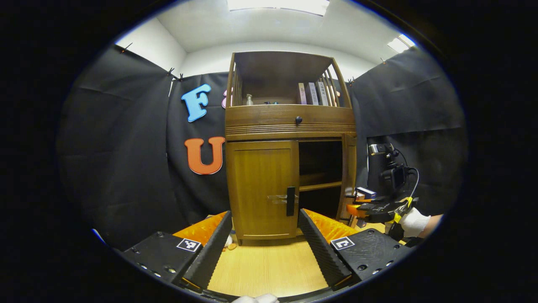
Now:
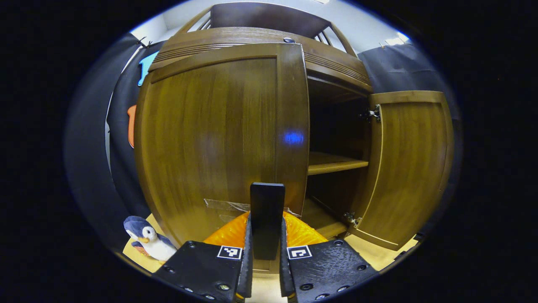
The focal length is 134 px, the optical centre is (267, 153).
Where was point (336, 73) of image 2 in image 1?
[328, 132]
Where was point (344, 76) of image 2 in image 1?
[333, 133]
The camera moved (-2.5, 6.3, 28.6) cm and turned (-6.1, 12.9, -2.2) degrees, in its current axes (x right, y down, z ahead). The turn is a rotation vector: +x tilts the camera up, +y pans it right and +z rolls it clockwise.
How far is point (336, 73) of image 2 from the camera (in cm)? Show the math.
Same point in image 1: (328, 132)
Lens distortion: too large to triangulate
Estimated depth ≈ 21.6 cm
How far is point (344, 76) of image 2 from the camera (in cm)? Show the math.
Same point in image 1: (333, 133)
Lens distortion: too large to triangulate
Estimated depth ≈ 22.1 cm
